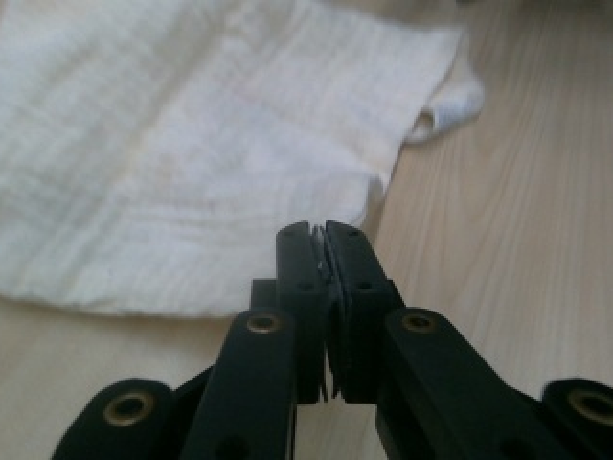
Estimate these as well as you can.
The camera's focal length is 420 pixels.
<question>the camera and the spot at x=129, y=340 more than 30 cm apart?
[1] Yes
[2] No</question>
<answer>[2] No</answer>
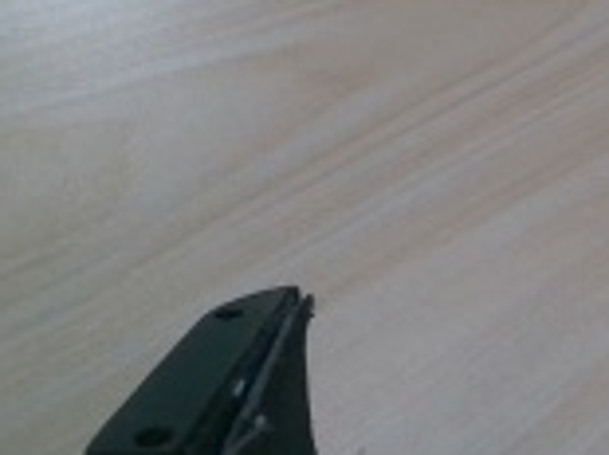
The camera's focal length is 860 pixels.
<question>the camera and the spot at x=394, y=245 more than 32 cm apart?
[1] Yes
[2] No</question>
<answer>[2] No</answer>
